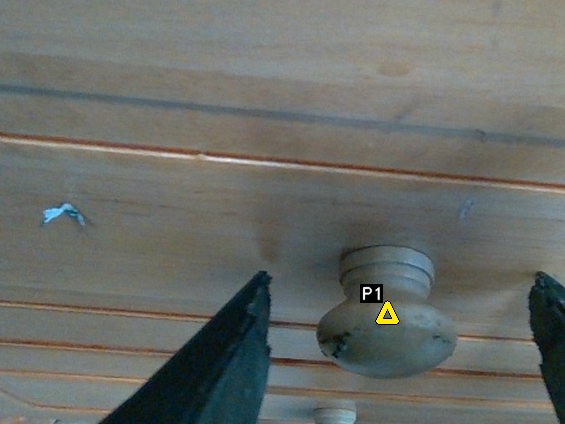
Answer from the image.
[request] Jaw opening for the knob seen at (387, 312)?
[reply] 19 mm
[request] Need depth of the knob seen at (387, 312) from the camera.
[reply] 81 mm
